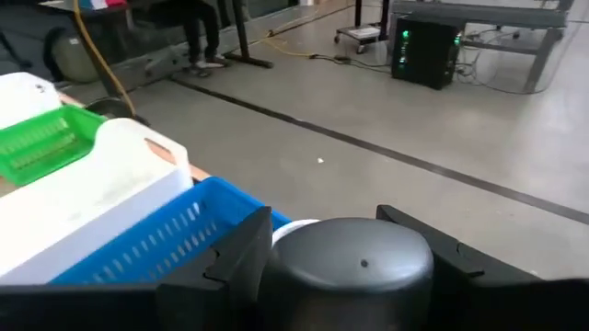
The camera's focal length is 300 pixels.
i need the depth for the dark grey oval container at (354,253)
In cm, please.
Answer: 6.6 centimetres
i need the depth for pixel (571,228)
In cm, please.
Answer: 129.5 centimetres
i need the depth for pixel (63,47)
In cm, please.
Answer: 262.1 centimetres
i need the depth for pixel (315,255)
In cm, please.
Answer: 6.6 centimetres
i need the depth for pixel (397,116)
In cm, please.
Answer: 214.5 centimetres
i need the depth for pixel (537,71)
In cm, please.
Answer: 229.2 centimetres
